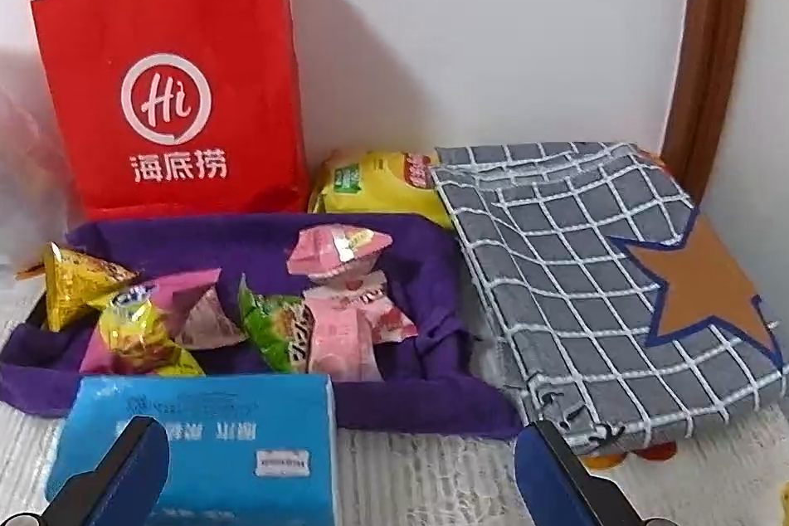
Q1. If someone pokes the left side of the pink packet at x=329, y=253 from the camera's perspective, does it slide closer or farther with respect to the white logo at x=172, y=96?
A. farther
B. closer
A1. A. farther

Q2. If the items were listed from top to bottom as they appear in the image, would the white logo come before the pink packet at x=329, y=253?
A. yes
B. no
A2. A. yes

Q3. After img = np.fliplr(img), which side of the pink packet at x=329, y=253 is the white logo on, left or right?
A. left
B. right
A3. B. right

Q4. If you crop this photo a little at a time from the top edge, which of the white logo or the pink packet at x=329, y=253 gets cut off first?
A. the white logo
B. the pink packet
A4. A. the white logo

